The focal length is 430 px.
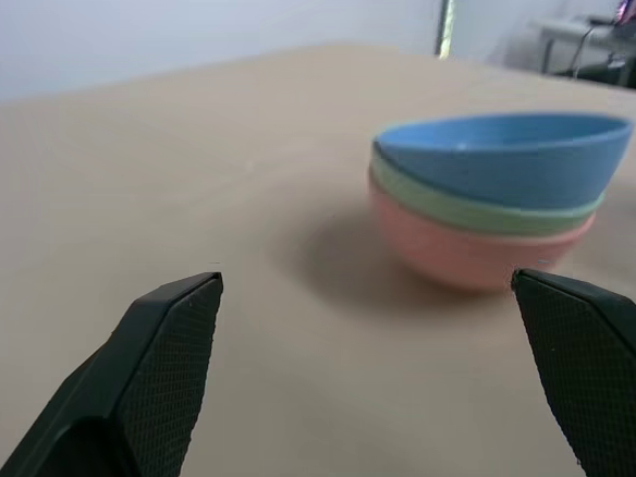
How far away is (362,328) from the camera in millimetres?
226

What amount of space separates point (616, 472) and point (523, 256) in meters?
0.151

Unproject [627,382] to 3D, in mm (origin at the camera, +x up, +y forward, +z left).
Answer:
(-22, 63, -47)

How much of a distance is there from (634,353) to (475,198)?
0.139 m

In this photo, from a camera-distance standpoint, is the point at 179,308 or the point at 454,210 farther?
the point at 454,210

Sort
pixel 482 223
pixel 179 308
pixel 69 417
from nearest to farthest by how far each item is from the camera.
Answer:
pixel 69 417, pixel 179 308, pixel 482 223

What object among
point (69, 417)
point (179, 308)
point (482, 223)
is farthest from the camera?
point (482, 223)

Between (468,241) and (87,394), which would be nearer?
(87,394)

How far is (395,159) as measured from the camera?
216 millimetres

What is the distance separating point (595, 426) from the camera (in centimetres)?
7.0

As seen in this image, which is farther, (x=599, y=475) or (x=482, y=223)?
(x=482, y=223)

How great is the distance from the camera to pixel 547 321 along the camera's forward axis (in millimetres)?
87

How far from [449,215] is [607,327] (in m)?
0.137

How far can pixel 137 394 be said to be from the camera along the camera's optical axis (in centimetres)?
6.1

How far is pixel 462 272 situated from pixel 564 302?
139mm

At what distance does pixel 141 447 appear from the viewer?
61mm

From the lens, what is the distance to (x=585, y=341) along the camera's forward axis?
0.242 ft

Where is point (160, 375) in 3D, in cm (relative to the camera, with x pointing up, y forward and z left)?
(-2.2, 6.8, 2.5)

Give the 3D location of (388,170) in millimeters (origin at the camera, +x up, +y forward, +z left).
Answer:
(35, 223, -36)

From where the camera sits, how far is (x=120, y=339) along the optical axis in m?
0.067

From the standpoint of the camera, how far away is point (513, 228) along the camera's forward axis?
196 millimetres

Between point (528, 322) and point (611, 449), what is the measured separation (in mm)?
32

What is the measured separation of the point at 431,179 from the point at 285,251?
0.116 meters
